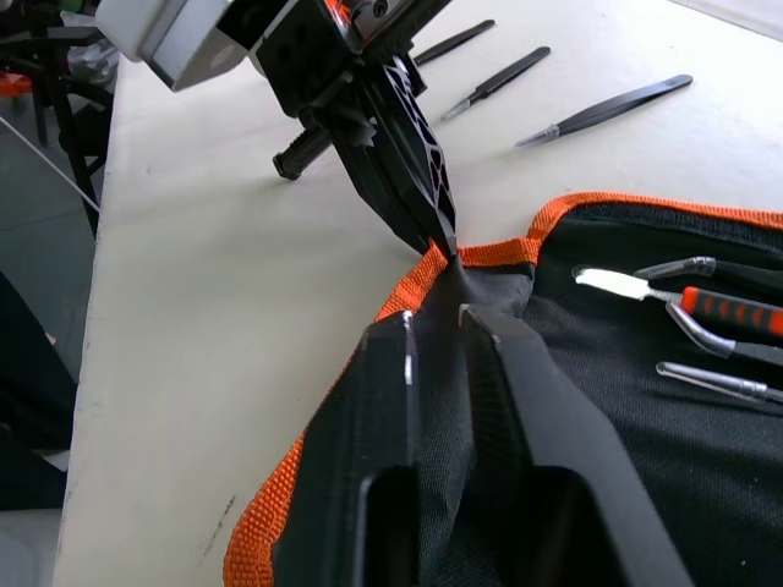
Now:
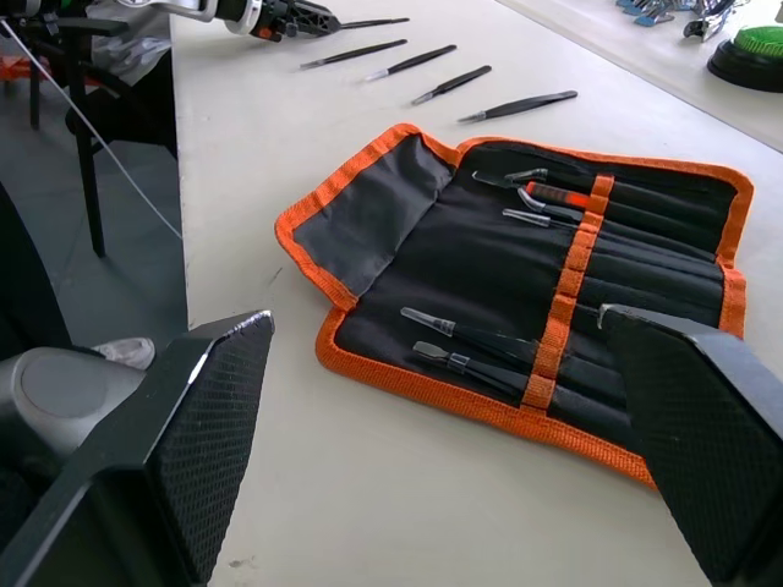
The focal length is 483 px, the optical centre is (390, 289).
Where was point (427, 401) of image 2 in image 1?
out of view
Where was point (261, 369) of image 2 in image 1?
on the gripper
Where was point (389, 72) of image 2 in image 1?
hidden
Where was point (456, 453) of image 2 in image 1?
out of view
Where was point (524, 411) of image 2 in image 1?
out of view
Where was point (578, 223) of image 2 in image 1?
out of view
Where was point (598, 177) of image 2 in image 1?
out of view
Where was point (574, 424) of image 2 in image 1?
out of view
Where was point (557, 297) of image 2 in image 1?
out of view
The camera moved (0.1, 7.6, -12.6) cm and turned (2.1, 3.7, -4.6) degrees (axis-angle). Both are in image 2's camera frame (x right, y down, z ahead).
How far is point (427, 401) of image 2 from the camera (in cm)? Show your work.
Match in image 1: out of view, so can't triangulate
Depth ≈ 18.7 cm
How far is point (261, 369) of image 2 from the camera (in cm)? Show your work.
Match in image 1: it moves with the camera, so can't triangulate
Depth ≈ 9.7 cm
